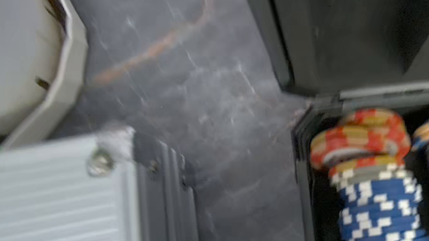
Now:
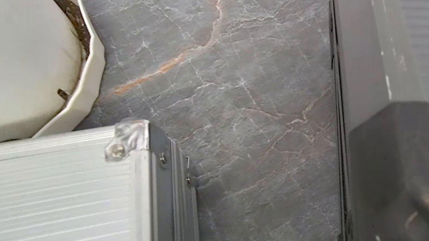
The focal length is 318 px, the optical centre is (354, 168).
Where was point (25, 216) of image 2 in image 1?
[4, 239]
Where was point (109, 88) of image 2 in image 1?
[94, 74]
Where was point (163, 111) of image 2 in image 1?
[154, 101]
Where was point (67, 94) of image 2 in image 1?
[47, 83]
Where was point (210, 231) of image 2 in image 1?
[209, 234]
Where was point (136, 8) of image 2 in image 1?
out of view
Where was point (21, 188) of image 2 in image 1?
out of view
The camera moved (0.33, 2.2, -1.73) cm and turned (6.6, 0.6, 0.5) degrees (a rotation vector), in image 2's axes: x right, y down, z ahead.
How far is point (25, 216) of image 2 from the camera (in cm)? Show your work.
In image 1: (4, 239)
Lens distortion: small, but non-square pixels can throw off triangulation
Depth ≈ 13.7 cm
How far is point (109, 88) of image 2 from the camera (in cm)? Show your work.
In image 1: (94, 74)
Lens distortion: small, but non-square pixels can throw off triangulation
Depth ≈ 22.7 cm
